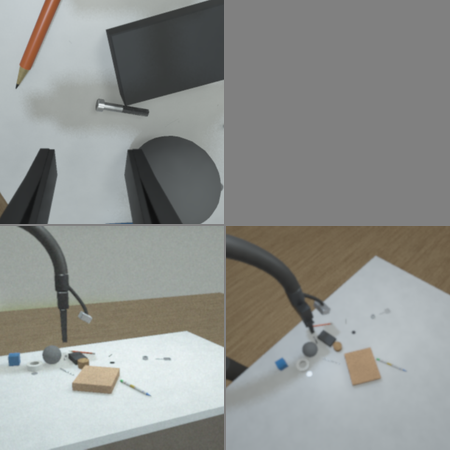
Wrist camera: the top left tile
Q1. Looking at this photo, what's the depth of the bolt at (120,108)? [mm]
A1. 145 mm

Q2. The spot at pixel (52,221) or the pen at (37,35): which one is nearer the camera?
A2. the pen at (37,35)

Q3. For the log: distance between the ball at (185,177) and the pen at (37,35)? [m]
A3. 0.121 m

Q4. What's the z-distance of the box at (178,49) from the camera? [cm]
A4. 11.5 cm

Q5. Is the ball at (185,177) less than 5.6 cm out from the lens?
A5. no

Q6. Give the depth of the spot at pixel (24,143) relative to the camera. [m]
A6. 0.157 m

